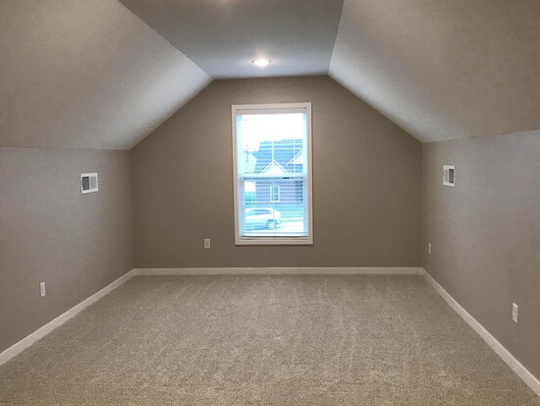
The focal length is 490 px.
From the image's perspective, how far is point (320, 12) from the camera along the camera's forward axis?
301 cm

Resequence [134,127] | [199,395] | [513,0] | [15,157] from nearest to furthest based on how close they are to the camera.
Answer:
[513,0], [199,395], [15,157], [134,127]

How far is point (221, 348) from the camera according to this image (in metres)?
3.48

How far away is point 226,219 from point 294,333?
2178mm

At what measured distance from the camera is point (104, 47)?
10.1 ft

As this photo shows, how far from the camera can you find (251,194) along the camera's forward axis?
5687 millimetres

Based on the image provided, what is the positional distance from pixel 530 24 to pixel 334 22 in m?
1.62

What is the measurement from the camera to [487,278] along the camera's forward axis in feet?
11.4

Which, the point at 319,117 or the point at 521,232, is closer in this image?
the point at 521,232

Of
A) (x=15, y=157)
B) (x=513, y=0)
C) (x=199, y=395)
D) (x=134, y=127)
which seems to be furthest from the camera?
(x=134, y=127)

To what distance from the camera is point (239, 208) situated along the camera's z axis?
5.64m

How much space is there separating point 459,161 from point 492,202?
0.81 meters

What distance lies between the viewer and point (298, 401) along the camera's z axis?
8.86ft

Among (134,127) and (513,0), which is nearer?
(513,0)

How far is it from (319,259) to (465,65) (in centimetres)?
338

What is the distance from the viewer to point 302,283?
522 cm

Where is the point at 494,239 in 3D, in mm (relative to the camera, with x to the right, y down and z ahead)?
(1507, 244, 3323)

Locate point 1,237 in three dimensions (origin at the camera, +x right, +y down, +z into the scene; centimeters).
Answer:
(-181, 23, 330)

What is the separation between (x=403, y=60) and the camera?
3.17m

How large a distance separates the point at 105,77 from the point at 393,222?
342 cm

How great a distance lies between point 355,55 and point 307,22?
686mm

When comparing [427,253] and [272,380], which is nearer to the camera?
[272,380]

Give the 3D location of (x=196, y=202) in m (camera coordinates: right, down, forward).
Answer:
(-0.84, -0.01, 5.65)
